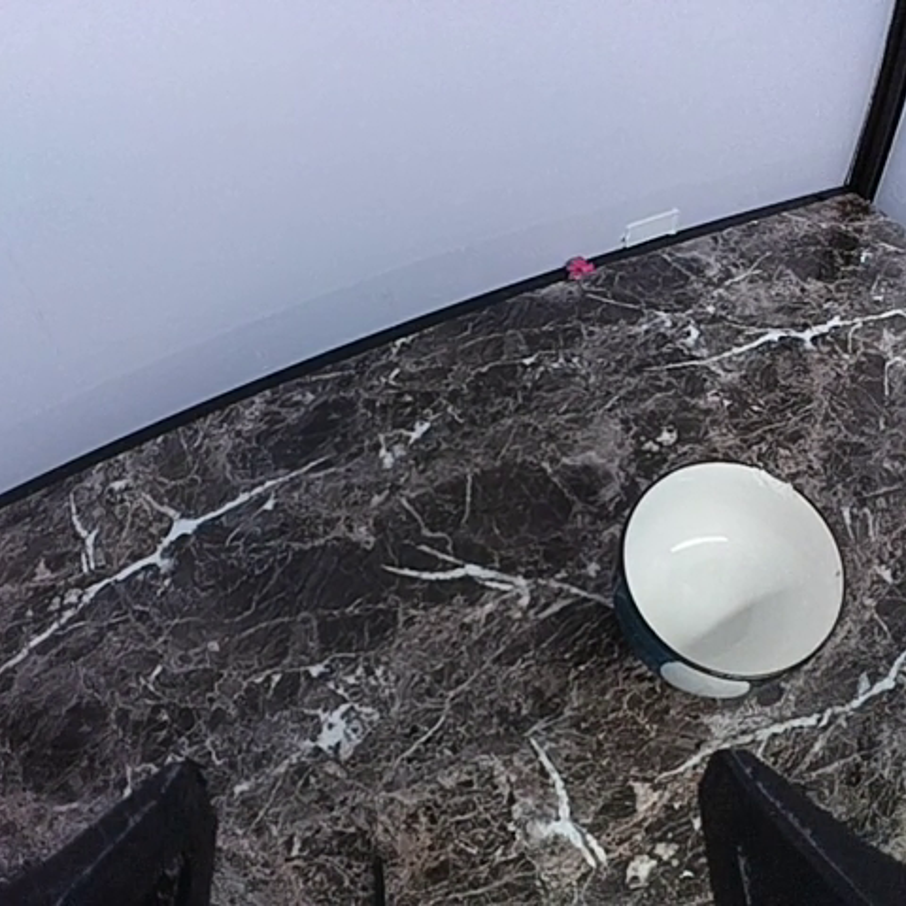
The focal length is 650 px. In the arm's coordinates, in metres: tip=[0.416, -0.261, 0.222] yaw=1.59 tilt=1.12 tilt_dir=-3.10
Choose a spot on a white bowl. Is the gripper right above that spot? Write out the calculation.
White bowl: pixel (731, 561)
Spot straight below the gripper: (475, 871)
Error right in the picture ≈ 0.139 m
Error up in the picture ≈ 0.141 m
Picture right, in the arm's axes = (cos(yaw), sin(yaw)) = (cos(1.59), sin(1.59)) = (-0.019, 1.000)
Picture up, in the arm's axes = (-sin(yaw), cos(yaw)) = (-1.000, -0.019)
Move = error right · picture right + error up · picture up = 0.139 · (-0.019, 1.000) + 0.141 · (-1.000, -0.019) = (-0.144, 0.136) m
Goal = tip + move = (0.416, -0.261) + (-0.144, 0.136) = (0.272, -0.125) m
Length of the move = √((-0.144)² + 0.136²) = 0.198 m
Lined up (within 0.02 m)? 0.198 ≥ 0.02, so no
